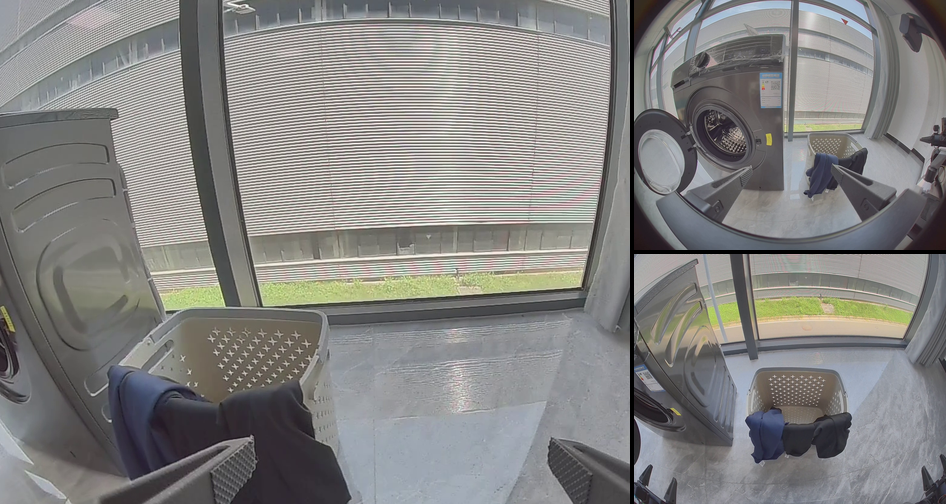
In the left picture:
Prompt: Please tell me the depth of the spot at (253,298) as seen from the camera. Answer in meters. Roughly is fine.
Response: That's 1.26 m.

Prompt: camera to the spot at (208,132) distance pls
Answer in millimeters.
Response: Maybe 984 mm.

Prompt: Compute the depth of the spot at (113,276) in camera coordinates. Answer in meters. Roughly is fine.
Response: It's 0.75 m away.

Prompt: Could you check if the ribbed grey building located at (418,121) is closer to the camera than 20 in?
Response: no

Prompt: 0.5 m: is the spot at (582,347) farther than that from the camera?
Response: yes

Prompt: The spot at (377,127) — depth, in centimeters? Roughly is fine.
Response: The depth is 102 cm.

